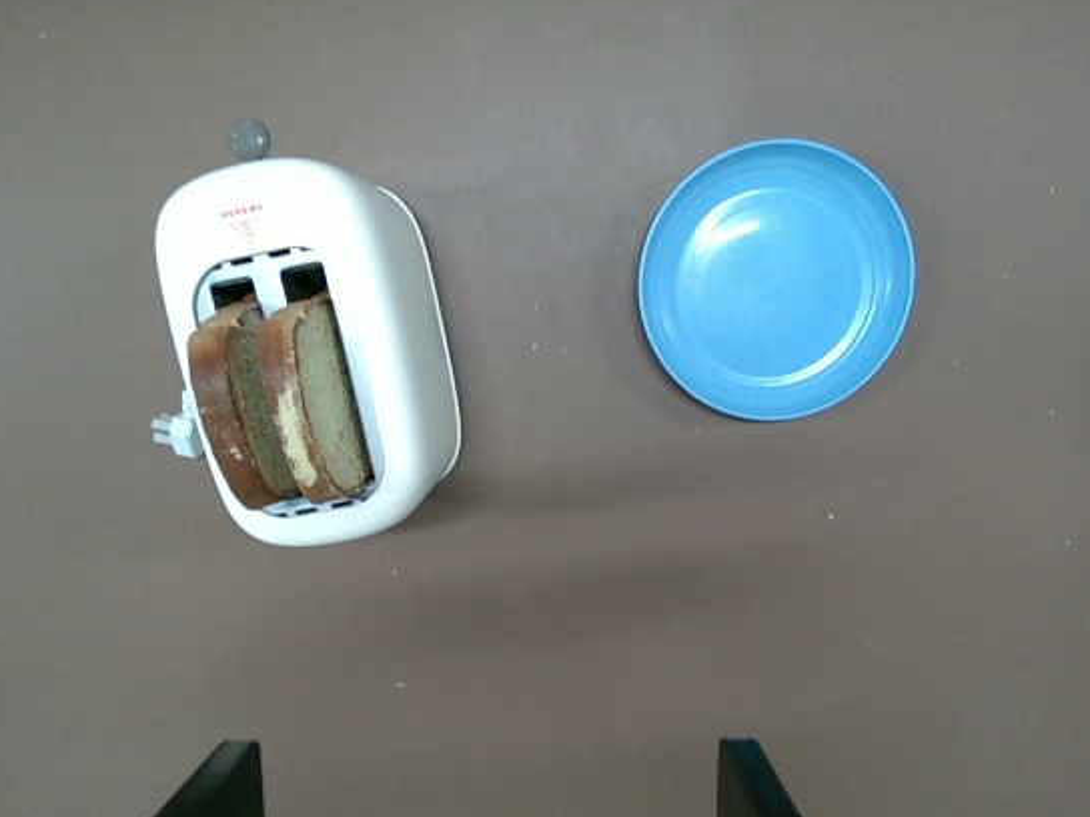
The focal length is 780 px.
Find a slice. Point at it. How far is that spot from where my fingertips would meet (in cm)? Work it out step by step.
Where the fingertips would meet: at (493, 756), depth: about 16.4 cm
Slice: at (235, 409), depth: about 38.3 cm
Ahead = object depth - fingertip depth = 38.3 - 16.4 = 21.9 cm
Right of the fingertips: about -14.1 cm
Down from the fingertips: about -8.9 cm
Distance = sqrt(ahead^2 + right^2 + down^2) = sqrt(21.9^2 + (-14.1)^2 + (-8.9)^2) = 27.5 cm
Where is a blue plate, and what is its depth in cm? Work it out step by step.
Position in the image: (778, 255)
Opposite edges: (777, 141), (777, 419)
Size in the image = 419 - 141 = 278 px
Physical size: about 19.8 cm
Depth = focal length * physical size / size in the image = 780 * 19.8 / 278 = 55.6 cm
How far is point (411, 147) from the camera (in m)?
0.567
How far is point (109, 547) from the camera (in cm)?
63.7
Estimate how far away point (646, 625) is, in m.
0.637
